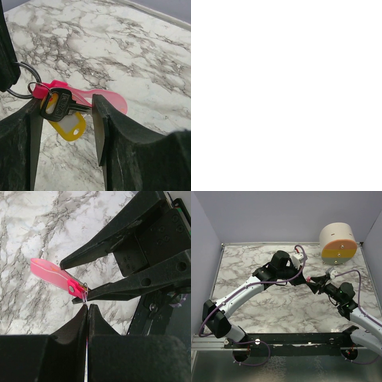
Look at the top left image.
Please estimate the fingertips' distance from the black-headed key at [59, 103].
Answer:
1.5 centimeters
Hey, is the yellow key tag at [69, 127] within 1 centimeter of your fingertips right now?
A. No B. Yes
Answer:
A
